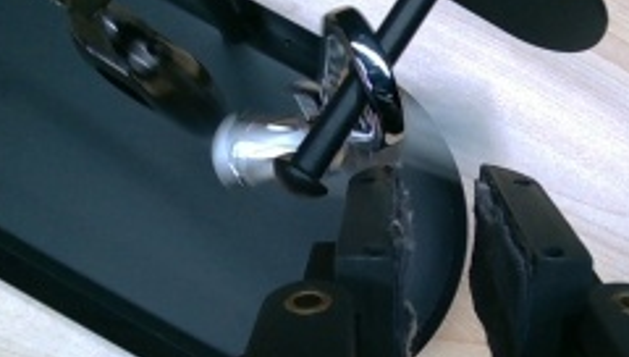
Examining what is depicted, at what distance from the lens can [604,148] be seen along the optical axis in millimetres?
262

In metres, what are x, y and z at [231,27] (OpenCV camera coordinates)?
(-0.036, -0.068, 0.268)

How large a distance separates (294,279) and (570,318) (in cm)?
20.2

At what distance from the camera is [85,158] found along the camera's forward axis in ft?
0.928

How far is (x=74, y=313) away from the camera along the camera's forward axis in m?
0.273

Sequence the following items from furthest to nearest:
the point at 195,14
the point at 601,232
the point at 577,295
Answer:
the point at 195,14
the point at 601,232
the point at 577,295

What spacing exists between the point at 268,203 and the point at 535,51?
0.150 meters

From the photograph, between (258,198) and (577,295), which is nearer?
(577,295)

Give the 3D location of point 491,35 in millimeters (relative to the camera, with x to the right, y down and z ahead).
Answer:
(87, -70, 274)

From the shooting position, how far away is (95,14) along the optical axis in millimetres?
134

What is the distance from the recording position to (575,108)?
266 millimetres

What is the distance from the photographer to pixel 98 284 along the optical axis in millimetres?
276

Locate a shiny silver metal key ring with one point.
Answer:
(362, 77)

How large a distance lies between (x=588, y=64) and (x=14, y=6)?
0.278 meters

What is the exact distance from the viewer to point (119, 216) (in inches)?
10.97

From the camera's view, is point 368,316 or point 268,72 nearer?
point 368,316

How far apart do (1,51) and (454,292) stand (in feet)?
0.792

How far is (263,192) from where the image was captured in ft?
0.895
